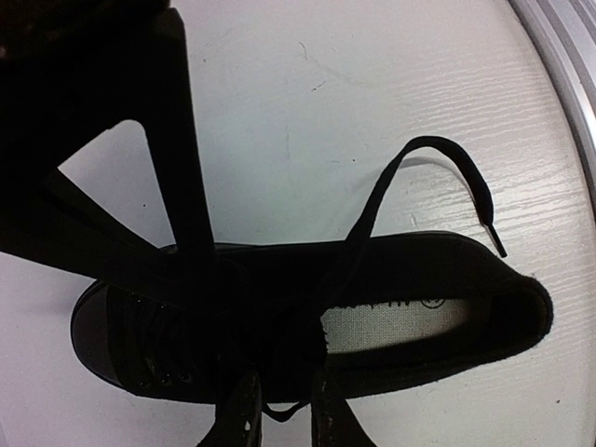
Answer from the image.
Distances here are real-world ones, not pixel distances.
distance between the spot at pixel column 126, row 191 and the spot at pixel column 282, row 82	137 millimeters
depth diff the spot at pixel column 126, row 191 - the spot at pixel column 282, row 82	30 millimeters
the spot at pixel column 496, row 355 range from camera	76 millimeters
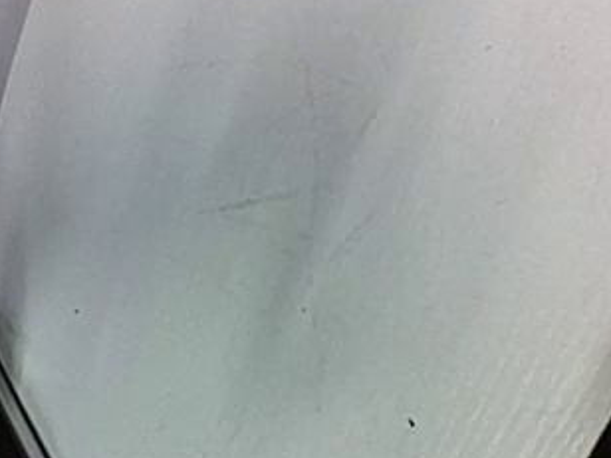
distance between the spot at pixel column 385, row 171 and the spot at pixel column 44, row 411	294 millimeters
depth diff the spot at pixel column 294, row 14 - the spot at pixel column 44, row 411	-136 millimeters
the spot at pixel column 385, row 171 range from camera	223 millimeters
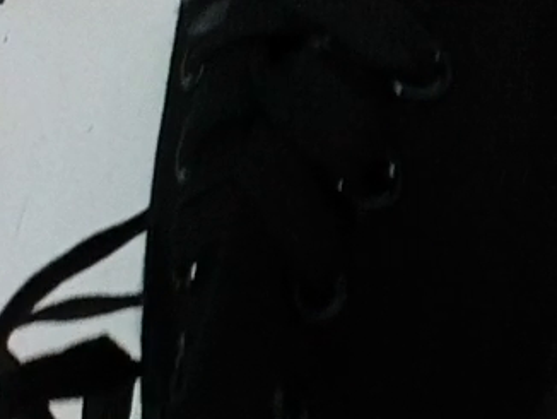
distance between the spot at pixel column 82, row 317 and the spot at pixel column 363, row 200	131 millimeters
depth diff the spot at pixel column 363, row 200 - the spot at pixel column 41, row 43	-143 millimeters
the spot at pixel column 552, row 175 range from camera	64 millimeters
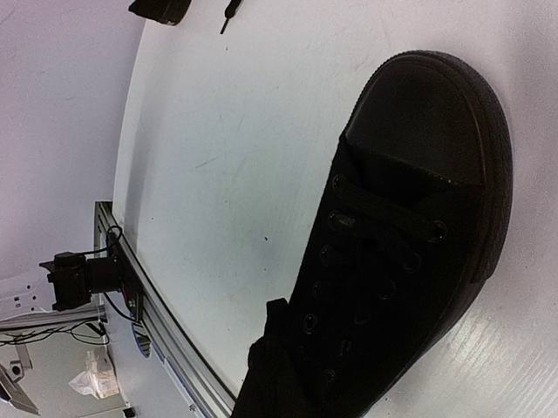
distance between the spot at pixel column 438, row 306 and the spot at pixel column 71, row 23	646 millimeters
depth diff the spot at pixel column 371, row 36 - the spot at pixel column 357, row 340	34 millimeters
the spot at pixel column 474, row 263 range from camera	98 millimeters
